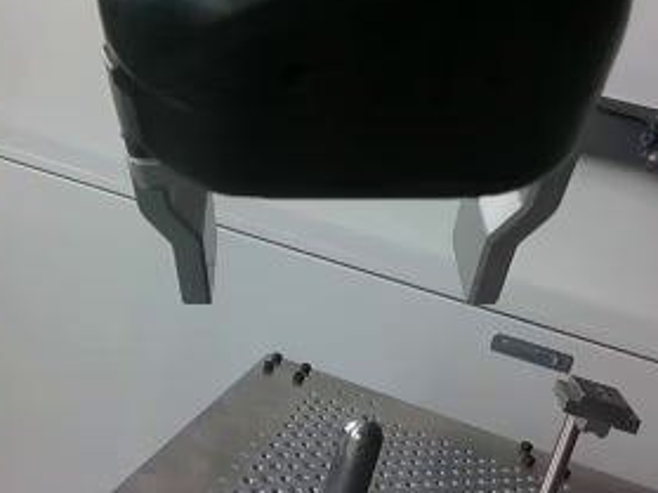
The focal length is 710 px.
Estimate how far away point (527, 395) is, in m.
1.116
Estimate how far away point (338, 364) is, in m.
1.178
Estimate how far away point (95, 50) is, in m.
1.487
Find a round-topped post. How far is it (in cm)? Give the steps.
Location: (350, 465)
Endpoints: (334, 461), (370, 472)
Size in the image = sqrt((370 - 334)^2 + (472 - 461)^2) = 38 px
Physical size ≈ 1.0 cm
Distance from the camera = focal length * physical size / size in the image = 710 * 1.0 / 38 = 18.7 cm
